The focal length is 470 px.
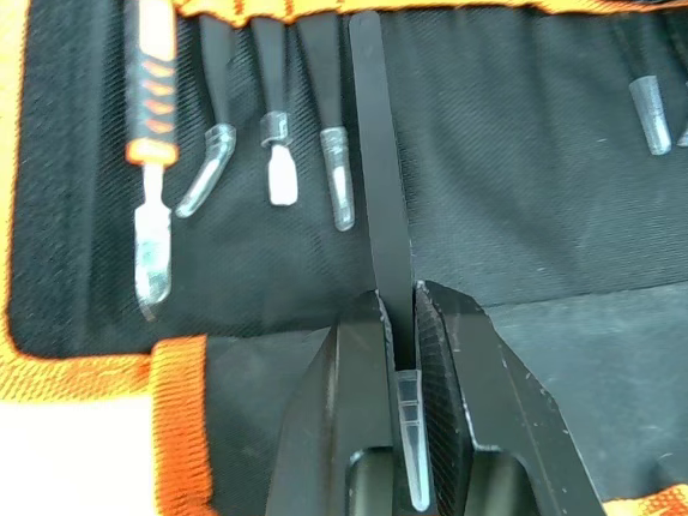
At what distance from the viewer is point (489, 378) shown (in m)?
0.066

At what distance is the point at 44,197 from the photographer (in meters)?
0.109

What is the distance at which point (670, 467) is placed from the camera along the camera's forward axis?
11.6cm

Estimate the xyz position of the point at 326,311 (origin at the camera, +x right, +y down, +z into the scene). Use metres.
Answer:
(-0.004, 0.013, 0.118)

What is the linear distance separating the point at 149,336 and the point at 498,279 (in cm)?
8.9

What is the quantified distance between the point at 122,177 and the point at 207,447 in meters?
0.068

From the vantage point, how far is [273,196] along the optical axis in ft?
0.400

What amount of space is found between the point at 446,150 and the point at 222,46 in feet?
0.218

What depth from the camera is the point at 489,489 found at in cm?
5.9

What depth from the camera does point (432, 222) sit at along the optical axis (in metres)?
0.125

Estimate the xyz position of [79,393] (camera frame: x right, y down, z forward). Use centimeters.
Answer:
(-6.0, 3.1, 10.9)

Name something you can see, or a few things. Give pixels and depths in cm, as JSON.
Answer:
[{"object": "tweezers", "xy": [379, 202], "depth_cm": 10.6}]

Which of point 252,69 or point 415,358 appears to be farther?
point 252,69

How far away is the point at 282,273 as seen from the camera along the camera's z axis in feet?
0.390

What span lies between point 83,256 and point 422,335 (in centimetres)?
8.0

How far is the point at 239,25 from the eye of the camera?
0.426 ft

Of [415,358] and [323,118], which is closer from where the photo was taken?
[415,358]
